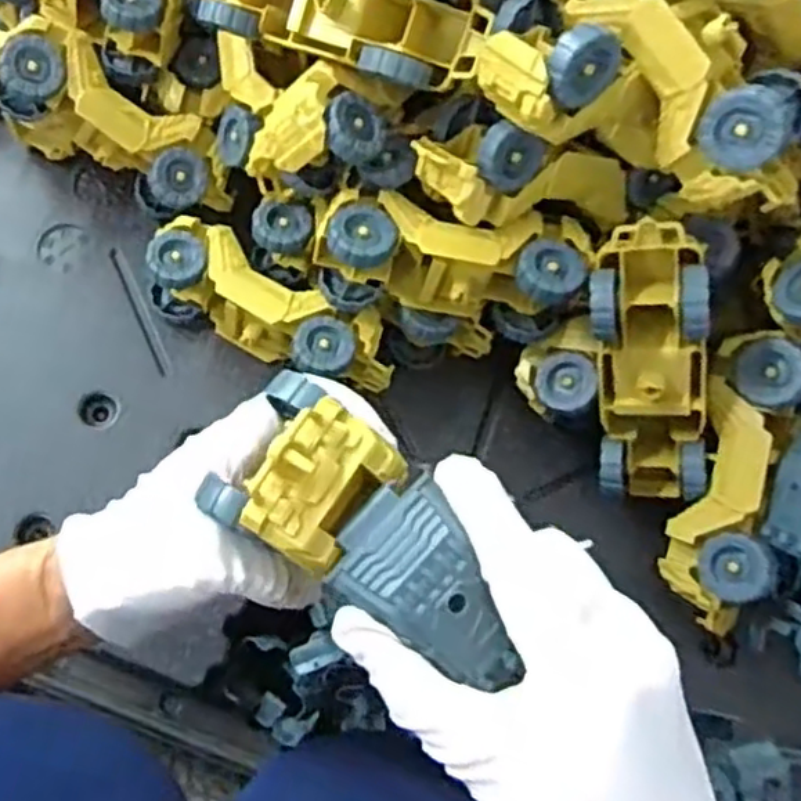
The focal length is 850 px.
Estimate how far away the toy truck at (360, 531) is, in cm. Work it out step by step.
Opposite edges: (208, 475), (495, 691)
True span ≈ 12.3 cm
Span in pixels = √((495 - 208)² + (691 - 475)²) = 359 px
Distance from the camera = focal length × true span / span in pixels = 850 × 12.3 / 359 = 29.1 cm
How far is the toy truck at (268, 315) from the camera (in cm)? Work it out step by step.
Opposite edges: (147, 244), (390, 379)
True span ≈ 18.6 cm
Span in pixels = √((390 - 147)² + (379 - 244)²) = 278 px
Distance from the camera = focal length × true span / span in pixels = 850 × 18.6 / 278 = 56.9 cm
